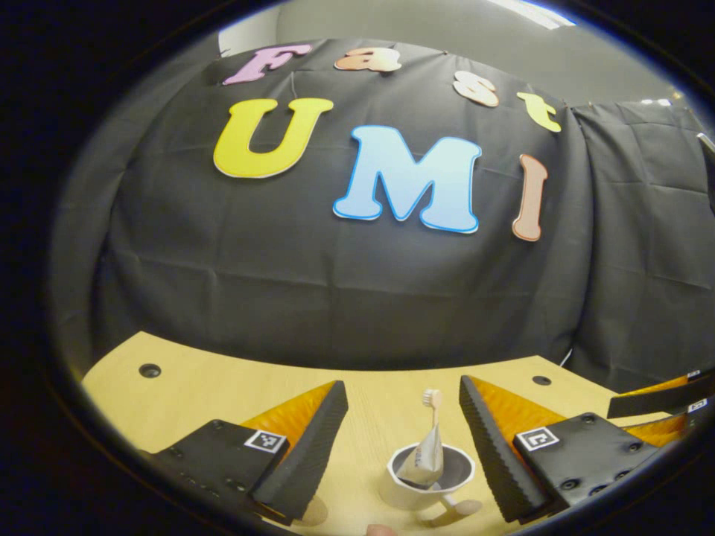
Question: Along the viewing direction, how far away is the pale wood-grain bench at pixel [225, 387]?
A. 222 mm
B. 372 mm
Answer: B

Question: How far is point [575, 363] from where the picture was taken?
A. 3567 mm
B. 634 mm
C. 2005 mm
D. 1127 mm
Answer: B

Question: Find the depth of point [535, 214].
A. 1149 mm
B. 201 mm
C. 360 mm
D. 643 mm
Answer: D

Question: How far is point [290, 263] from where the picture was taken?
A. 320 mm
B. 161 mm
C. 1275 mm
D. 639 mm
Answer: D

